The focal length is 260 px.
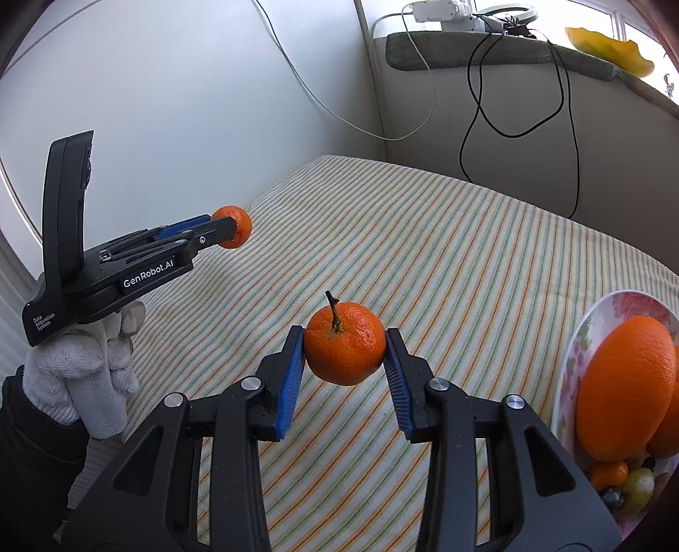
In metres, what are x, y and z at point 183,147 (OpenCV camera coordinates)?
(-0.195, -0.152, 0.257)

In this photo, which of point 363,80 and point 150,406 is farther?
point 363,80

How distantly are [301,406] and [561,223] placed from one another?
28.5cm

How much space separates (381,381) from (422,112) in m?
0.47

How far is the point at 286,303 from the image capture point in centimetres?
20.7

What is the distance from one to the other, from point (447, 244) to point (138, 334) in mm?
328

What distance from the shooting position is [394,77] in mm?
400

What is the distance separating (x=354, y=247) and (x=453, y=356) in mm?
129

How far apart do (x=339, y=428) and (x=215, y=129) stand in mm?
351

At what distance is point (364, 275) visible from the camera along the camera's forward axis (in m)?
0.21

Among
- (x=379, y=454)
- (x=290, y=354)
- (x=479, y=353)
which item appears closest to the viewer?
(x=290, y=354)

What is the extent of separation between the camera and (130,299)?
0.343 ft

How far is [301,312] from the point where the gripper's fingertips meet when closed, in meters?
0.08

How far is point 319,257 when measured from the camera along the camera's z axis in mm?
236

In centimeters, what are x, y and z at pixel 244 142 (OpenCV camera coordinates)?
(-13.5, -17.7, 31.7)

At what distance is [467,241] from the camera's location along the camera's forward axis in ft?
0.68

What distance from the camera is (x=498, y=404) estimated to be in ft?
0.22

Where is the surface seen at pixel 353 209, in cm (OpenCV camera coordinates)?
(1.3, -6.4, 27.5)

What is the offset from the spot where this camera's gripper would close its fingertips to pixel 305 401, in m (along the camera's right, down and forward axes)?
(-0.023, 0.046, 0.018)

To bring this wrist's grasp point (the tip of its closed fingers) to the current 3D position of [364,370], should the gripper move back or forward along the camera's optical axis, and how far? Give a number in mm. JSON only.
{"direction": "back", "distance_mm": 30}

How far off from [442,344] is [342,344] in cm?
8.9

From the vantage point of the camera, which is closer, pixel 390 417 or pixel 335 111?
pixel 390 417

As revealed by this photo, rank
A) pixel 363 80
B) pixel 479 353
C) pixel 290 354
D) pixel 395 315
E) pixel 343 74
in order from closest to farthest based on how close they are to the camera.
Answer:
pixel 290 354 → pixel 479 353 → pixel 395 315 → pixel 343 74 → pixel 363 80

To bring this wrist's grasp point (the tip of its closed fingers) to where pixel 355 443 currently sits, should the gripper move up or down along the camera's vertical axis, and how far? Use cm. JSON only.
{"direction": "down", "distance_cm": 6.1}

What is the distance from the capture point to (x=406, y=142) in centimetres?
48.7

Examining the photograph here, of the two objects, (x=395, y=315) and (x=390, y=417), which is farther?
(x=395, y=315)

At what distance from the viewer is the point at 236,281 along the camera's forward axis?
0.24m
